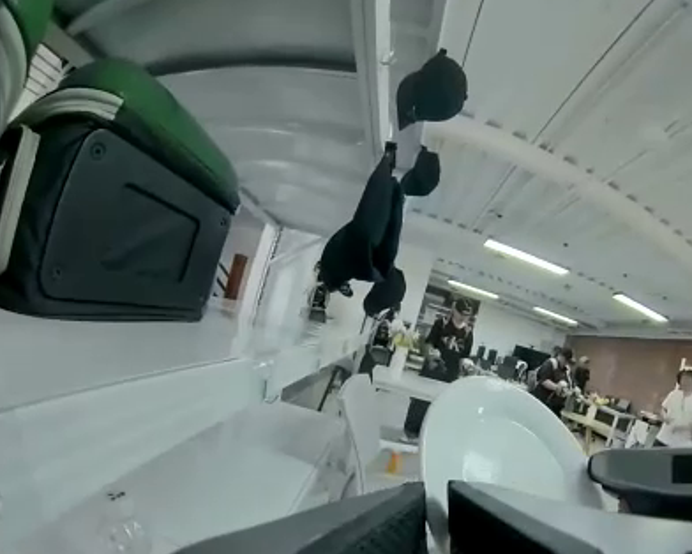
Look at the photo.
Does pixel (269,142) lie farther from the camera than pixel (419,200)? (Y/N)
N
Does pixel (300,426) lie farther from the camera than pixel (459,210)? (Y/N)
N
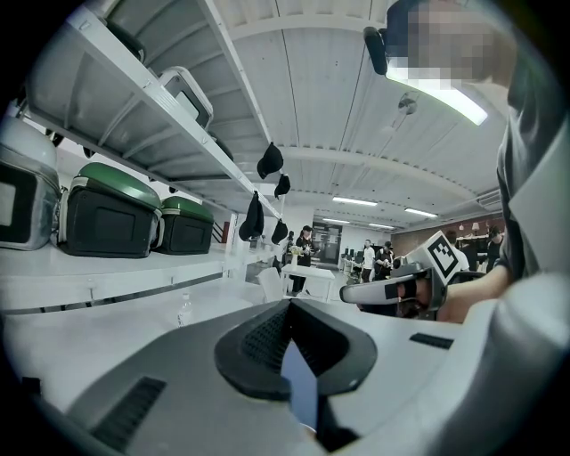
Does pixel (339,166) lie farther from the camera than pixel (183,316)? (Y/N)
Y
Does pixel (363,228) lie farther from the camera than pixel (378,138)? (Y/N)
Y
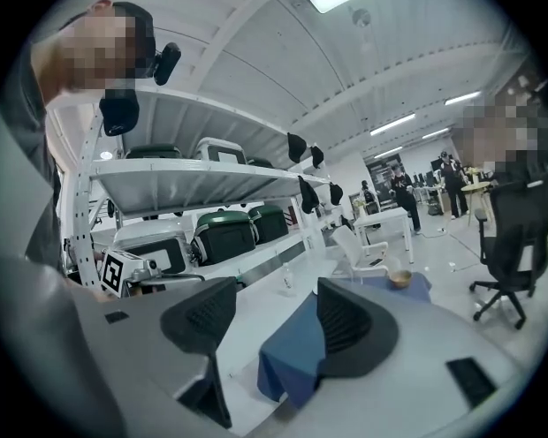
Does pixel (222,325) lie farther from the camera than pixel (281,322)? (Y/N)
N
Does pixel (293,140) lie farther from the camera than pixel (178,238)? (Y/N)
Y
